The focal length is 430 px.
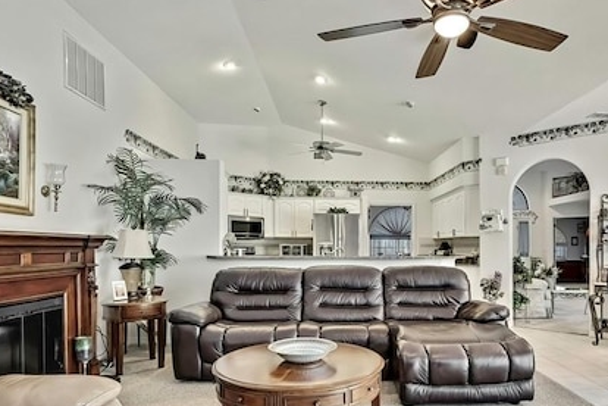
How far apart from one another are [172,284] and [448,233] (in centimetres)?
438

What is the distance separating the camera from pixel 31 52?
12.5 ft

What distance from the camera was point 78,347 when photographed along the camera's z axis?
286 cm

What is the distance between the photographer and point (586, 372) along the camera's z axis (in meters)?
3.65

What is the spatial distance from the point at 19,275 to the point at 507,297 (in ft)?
18.0

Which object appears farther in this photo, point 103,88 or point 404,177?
point 404,177

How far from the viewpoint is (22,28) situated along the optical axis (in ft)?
12.3

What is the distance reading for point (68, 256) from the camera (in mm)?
3623

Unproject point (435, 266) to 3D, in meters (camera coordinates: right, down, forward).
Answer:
(1.40, 0.68, 4.38)

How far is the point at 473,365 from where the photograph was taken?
115 inches

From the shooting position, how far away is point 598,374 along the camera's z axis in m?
3.59

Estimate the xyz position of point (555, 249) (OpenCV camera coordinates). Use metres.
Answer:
(6.94, 1.27, 10.98)

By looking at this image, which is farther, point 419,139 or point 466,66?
point 419,139

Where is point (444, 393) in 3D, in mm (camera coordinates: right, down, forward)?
(1032, 1399, 2950)

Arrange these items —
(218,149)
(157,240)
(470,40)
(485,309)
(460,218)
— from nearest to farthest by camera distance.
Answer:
(470,40), (485,309), (157,240), (460,218), (218,149)

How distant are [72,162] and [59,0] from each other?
1381 millimetres

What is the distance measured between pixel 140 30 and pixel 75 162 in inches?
59.6

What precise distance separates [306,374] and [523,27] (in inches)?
92.9

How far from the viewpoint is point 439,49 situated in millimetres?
2901

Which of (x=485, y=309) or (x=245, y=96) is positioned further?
(x=245, y=96)

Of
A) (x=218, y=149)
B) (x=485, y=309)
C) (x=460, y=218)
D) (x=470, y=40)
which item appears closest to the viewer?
(x=470, y=40)

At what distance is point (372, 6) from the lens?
3760 millimetres

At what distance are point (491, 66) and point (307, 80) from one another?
239cm
